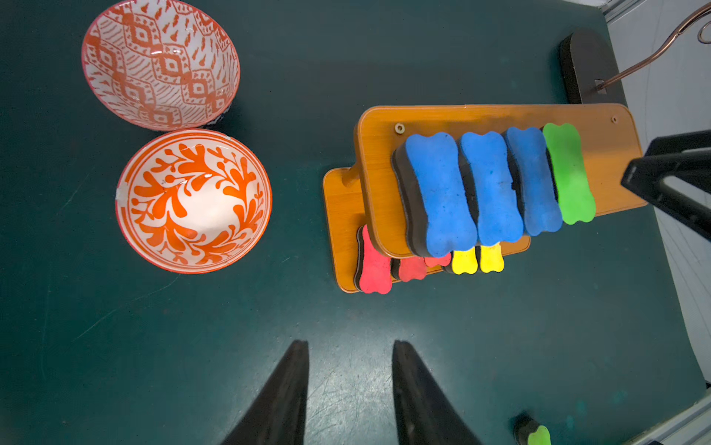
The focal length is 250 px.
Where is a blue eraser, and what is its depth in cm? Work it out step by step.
Position in the image: (524, 141)
Endpoints: (523, 130), (545, 231)
Span in the image = √((545 - 523)² + (231 - 130)²) = 103 px
Real span ≈ 6.6 cm
Depth = focal length × real span / span in the image = 250 × 6.6 / 103 = 16.0 cm
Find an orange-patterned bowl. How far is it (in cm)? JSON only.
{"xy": [193, 190], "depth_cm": 24.3}
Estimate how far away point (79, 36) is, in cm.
24.6
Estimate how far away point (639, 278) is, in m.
0.433
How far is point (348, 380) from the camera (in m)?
0.275
